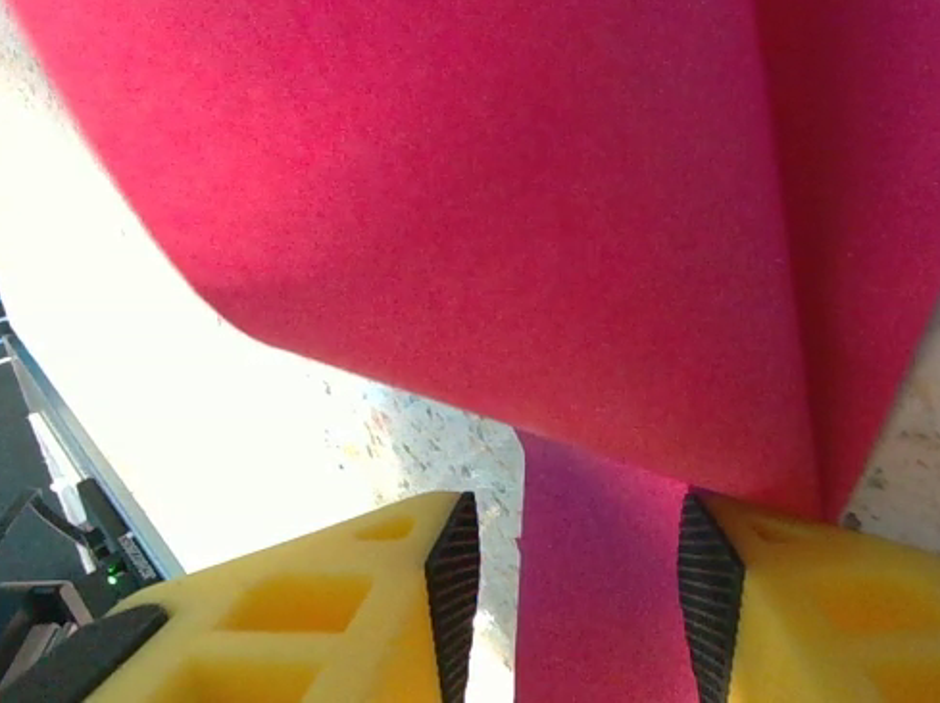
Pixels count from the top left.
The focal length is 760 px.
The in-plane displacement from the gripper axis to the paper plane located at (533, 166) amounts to 0.6 cm left and 4.3 cm up.
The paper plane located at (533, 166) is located 4.5 cm from the end effector's fingertips.
